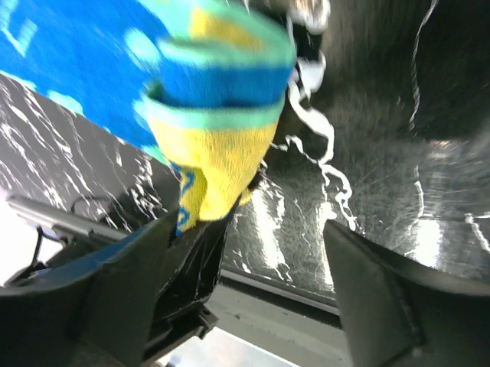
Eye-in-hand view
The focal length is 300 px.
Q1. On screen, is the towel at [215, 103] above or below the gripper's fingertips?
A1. Above

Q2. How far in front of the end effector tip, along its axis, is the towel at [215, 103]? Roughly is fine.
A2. Approx. 0.04 meters

